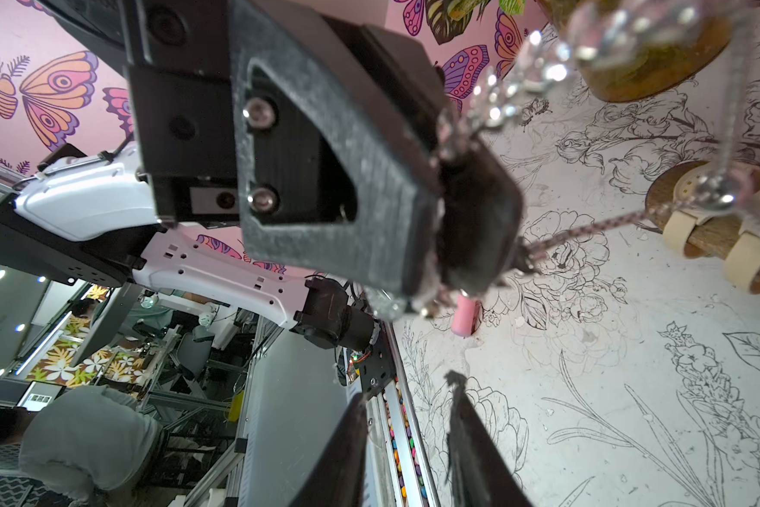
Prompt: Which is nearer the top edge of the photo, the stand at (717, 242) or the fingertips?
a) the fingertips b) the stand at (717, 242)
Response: b)

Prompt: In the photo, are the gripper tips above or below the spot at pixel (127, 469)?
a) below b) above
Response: b)

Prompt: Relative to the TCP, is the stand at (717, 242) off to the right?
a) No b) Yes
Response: b)

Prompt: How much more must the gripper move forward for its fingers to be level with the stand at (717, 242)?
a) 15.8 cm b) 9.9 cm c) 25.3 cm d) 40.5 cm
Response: b)

